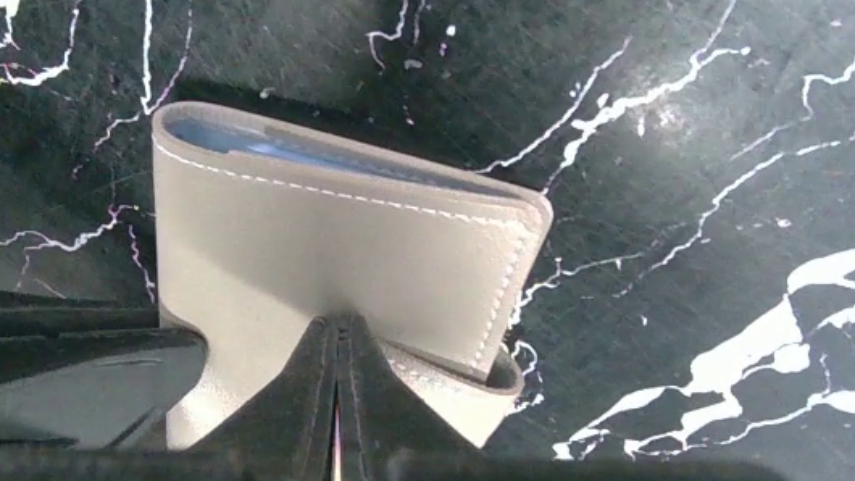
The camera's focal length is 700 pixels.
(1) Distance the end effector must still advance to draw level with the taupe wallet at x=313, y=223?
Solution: 1.0 centimeters or so.
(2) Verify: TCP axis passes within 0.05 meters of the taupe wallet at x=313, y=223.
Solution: yep
